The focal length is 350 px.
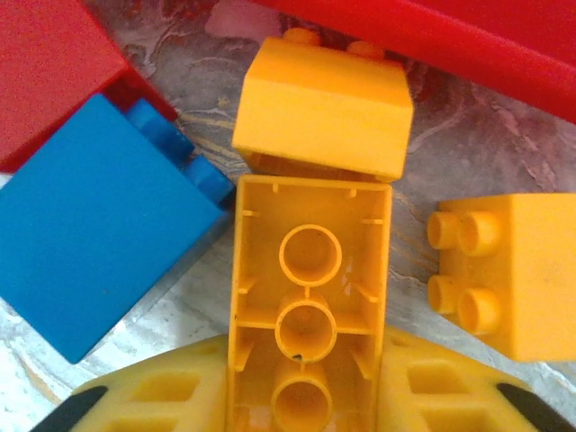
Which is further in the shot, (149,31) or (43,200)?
(149,31)

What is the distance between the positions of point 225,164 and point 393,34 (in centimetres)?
5.1

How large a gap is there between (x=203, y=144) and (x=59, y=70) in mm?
37

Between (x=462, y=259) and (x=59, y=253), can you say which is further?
(x=462, y=259)

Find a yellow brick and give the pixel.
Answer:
(310, 270)

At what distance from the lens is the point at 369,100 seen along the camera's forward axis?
64 mm

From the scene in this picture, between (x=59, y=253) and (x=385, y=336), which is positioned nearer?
(x=59, y=253)

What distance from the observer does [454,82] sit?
97mm

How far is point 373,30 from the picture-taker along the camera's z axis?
2.72 inches

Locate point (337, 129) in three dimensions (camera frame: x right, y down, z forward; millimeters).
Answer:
(8, -16, 63)

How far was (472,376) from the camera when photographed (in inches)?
2.52

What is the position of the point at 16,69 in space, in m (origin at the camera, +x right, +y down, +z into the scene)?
(-0.049, -0.026, 0.063)

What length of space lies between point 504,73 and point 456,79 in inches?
1.36

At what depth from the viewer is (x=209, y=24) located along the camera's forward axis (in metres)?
0.095

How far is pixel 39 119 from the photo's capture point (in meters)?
0.063

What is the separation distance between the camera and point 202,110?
3.72 inches

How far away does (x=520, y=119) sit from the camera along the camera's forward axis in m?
0.097
